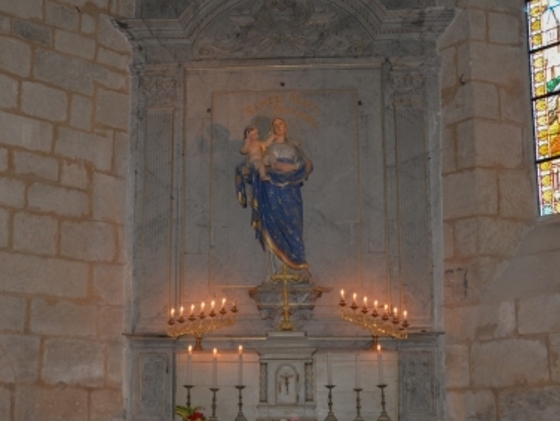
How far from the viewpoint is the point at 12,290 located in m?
6.97

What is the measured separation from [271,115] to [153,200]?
1363mm

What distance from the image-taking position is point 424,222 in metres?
7.70

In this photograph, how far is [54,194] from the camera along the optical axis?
7.38 m

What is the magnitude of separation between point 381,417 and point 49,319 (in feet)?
9.47

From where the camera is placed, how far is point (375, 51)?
27.0 feet

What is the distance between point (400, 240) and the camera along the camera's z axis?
7.70 m

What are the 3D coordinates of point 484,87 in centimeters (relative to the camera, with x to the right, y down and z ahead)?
(183, -109, 783)

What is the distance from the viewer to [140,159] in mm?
8010

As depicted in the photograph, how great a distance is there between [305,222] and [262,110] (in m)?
1.16

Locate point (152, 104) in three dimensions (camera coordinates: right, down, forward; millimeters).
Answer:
(-1196, -978, 8112)

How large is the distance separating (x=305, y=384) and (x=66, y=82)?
11.1 ft

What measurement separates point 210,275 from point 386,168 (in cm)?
188

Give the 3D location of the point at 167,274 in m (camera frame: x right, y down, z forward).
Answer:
(-1.02, 0.58, 7.72)

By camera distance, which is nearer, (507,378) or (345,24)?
(507,378)

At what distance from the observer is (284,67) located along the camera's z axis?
325 inches

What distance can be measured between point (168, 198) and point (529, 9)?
375 centimetres

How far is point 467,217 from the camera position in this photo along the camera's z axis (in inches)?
297

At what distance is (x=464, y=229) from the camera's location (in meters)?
7.54
